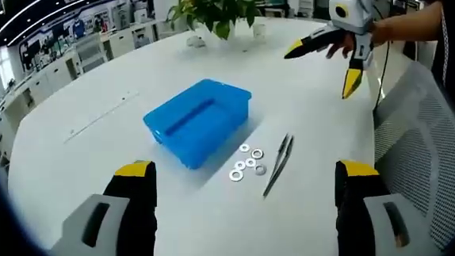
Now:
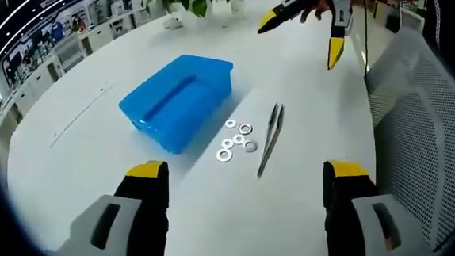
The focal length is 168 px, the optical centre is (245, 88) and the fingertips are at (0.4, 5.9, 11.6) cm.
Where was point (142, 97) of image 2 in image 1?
[165, 114]
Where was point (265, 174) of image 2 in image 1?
[270, 195]
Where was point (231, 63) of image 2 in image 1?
[249, 93]
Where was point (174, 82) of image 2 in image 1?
[195, 103]
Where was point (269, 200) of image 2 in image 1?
[271, 216]
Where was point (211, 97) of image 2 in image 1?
[228, 122]
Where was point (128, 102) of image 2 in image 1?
[151, 117]
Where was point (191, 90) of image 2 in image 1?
[211, 113]
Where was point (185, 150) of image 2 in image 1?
[201, 167]
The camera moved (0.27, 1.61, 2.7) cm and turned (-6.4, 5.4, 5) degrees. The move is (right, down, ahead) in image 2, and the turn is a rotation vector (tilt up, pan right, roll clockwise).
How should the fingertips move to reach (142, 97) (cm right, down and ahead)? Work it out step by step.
Same point in image 1: (165, 114)
Lens distortion: too large to triangulate
Estimated depth ≈ 24.1 cm
Right of the camera ≈ -17.2 cm
Down from the camera ≈ 1.6 cm
From the fingertips = (right, down, depth) - fingertips = (-17.2, 1.6, 24.1) - (0.4, 5.9, 11.6) = (-17.6, -4.3, 12.5) cm
Is that point where the fingertips would close? no
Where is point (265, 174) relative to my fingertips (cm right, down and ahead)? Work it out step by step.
Same point in image 1: (270, 195)
Lens distortion: too large to triangulate
Estimated depth ≈ 17.3 cm
Right of the camera ≈ 2.3 cm
Down from the camera ≈ 9.9 cm
From the fingertips = (right, down, depth) - fingertips = (2.3, 9.9, 17.3) - (0.4, 5.9, 11.6) = (1.9, 4.0, 5.7) cm
Is that point where the fingertips would close? no
